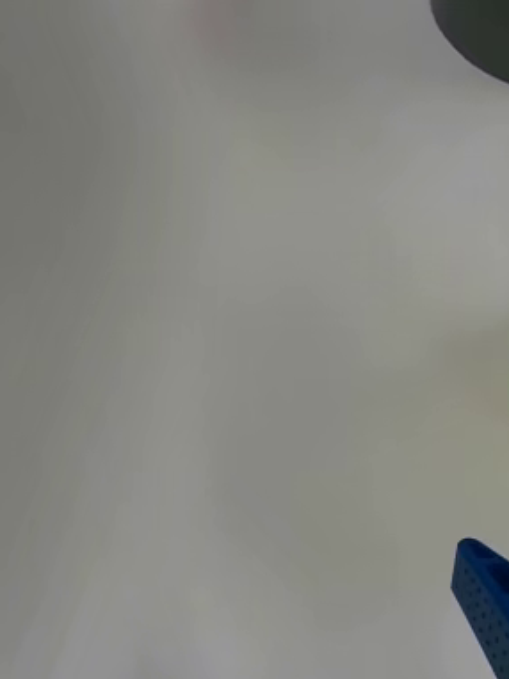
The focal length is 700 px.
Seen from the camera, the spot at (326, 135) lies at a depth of 48 cm.
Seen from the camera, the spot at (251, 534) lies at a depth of 35 cm.
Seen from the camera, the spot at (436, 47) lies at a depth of 55 cm.
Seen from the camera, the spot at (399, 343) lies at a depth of 42 cm.
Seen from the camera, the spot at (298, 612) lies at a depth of 34 cm.
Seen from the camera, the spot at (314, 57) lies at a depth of 51 cm.
